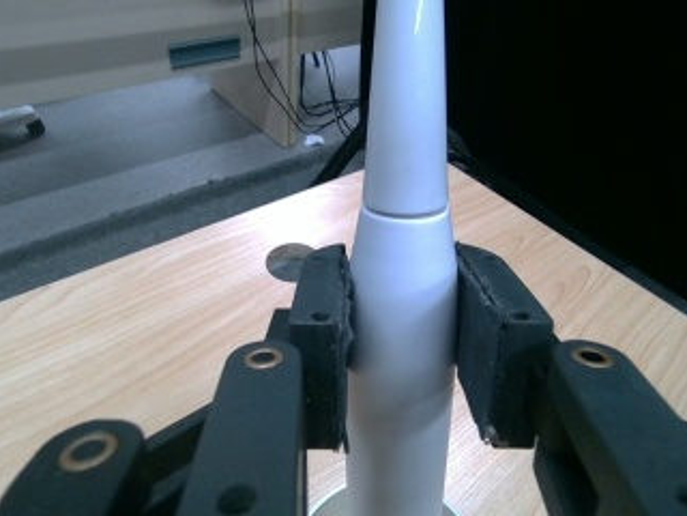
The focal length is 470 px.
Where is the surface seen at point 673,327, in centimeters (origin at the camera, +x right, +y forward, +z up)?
(28.2, 39.1, -6.0)

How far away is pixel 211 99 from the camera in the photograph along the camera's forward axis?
1.95 metres

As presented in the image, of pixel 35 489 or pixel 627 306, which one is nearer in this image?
pixel 35 489

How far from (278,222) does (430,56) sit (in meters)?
0.38

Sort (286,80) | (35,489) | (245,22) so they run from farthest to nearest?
(286,80)
(245,22)
(35,489)

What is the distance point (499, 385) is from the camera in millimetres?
78

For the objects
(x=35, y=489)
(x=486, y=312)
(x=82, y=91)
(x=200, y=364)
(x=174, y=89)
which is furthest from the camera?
(x=174, y=89)

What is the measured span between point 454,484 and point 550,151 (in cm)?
59.2

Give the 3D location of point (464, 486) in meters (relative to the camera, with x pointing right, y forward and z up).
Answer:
(0.074, 0.282, -0.140)

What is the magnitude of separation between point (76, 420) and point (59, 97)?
3.883 ft

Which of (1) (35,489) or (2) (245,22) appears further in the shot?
(2) (245,22)

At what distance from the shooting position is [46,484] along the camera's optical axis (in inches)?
2.05

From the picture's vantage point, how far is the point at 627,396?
61mm

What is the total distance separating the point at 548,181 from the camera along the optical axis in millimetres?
742

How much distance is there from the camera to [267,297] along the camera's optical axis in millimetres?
382

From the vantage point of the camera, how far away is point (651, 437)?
0.177 ft

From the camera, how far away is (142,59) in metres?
1.28

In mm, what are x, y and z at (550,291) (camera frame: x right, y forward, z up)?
(184, 410, -30)

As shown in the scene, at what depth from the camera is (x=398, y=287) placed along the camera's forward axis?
0.09 meters

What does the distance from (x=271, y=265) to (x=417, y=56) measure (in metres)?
0.35

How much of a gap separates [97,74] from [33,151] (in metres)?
0.53

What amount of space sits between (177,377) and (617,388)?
0.31 metres

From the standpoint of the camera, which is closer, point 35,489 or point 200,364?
point 35,489
